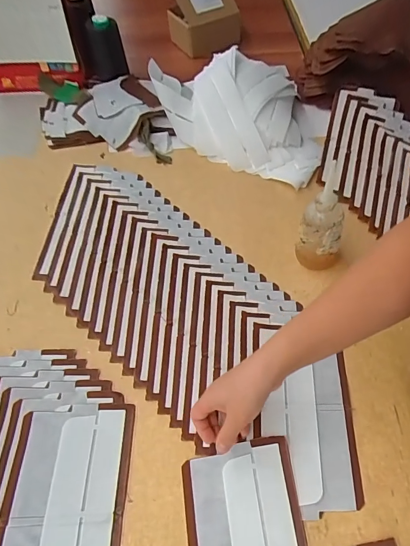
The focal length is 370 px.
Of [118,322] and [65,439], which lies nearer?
[65,439]

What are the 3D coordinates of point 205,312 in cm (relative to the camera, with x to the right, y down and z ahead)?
(0.3, 6.0, 52.7)

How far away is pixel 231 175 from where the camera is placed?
70.5cm

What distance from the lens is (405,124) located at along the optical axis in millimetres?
731

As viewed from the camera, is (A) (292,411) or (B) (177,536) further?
(A) (292,411)

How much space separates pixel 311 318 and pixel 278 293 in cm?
19.6

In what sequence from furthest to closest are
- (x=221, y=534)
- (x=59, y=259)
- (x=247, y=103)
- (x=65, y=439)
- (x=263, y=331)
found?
(x=247, y=103)
(x=59, y=259)
(x=263, y=331)
(x=65, y=439)
(x=221, y=534)

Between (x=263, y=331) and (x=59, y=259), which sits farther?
(x=59, y=259)

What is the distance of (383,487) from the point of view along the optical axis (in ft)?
1.210

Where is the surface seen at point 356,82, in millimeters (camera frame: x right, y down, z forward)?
(290, -347, 744)

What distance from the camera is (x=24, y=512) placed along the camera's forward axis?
384 millimetres

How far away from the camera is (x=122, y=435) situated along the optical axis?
43.6cm

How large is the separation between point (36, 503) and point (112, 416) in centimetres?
11.7

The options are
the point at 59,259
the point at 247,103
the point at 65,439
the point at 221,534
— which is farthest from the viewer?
the point at 247,103

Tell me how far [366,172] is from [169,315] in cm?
43.5

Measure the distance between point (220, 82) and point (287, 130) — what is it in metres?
0.140

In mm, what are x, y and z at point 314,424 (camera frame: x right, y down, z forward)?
(136, 188, 420)

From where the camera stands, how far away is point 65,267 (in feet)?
1.976

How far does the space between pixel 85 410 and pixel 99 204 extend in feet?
1.150

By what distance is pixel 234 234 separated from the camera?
620mm

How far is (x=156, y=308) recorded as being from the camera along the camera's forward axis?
0.537 metres

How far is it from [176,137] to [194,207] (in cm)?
17.1

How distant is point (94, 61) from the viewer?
2.805ft
